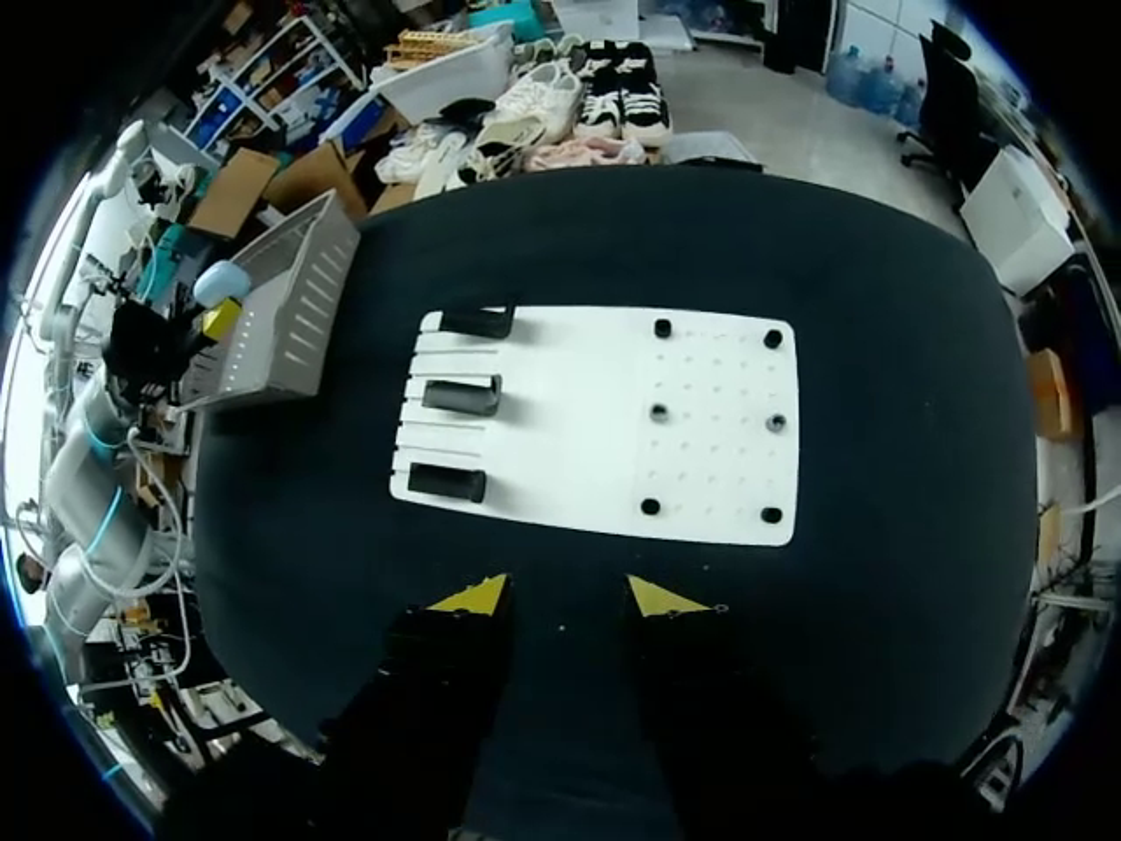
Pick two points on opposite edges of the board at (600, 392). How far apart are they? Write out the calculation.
True span ≈ 15.9 cm
Opposite edges: (589, 532), (608, 306)
Span in pixels = √((608 - 589)² + (532 - 306)²) = 227 px
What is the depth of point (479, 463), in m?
0.26
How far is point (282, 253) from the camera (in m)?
0.36
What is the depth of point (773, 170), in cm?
106.9
